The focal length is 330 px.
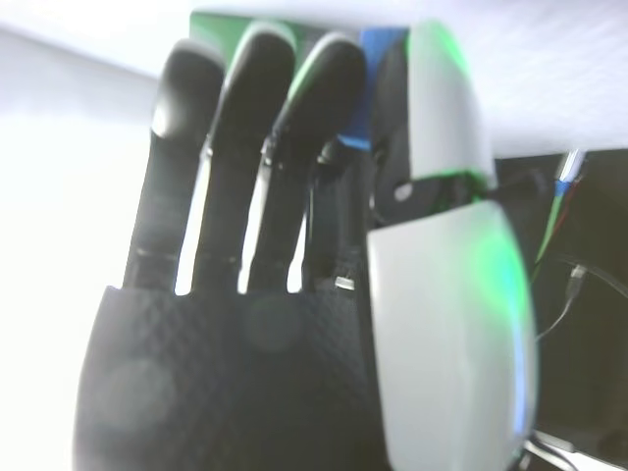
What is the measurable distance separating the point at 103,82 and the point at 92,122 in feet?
0.184

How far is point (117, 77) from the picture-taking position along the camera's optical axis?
1.500 feet

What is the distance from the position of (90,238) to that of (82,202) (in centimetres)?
5.9

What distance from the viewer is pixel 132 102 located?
1.629 feet

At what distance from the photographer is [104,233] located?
52.1cm

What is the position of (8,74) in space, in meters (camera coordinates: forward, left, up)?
(0.354, 0.360, 0.211)

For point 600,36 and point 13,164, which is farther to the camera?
point 13,164

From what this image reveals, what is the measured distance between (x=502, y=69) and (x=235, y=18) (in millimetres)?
156

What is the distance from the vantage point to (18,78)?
362 millimetres

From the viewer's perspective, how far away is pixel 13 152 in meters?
0.383

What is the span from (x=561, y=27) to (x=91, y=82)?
53.1 centimetres

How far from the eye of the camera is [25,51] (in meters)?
0.359

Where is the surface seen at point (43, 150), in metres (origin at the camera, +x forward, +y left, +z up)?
(0.410, 0.364, 0.140)

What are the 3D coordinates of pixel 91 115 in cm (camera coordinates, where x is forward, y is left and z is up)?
(44.8, 32.7, 20.2)

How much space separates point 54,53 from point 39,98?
57 millimetres

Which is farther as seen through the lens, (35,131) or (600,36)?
(35,131)

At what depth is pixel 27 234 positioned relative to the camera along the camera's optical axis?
42.4 cm

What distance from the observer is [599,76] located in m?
0.165

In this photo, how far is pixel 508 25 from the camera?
132mm

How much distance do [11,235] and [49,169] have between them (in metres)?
0.098
